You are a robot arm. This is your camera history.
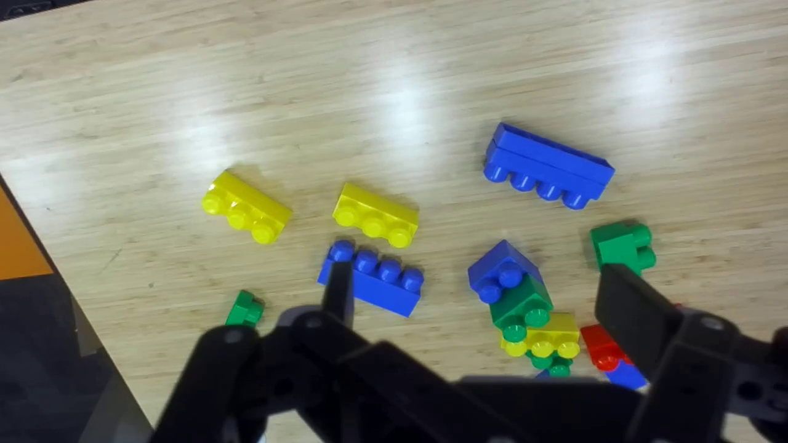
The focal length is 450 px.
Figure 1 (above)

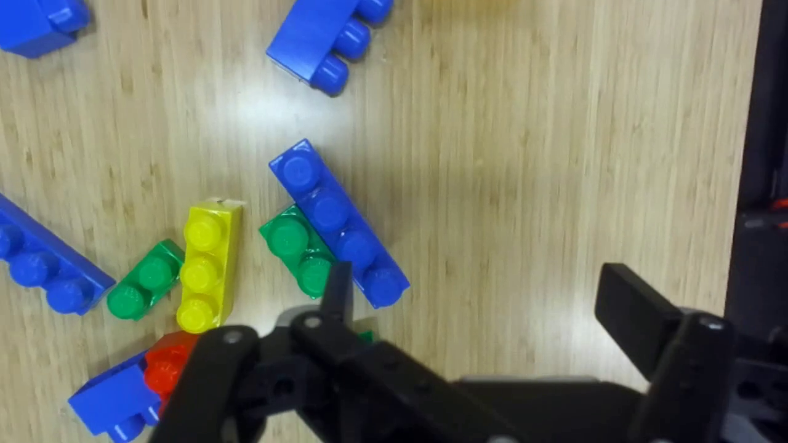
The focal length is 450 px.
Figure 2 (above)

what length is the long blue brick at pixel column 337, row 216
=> About 12.0 cm.
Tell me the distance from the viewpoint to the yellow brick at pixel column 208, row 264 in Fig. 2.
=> About 32.5 cm.
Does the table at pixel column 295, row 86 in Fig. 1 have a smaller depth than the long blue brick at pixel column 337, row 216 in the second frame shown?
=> No.
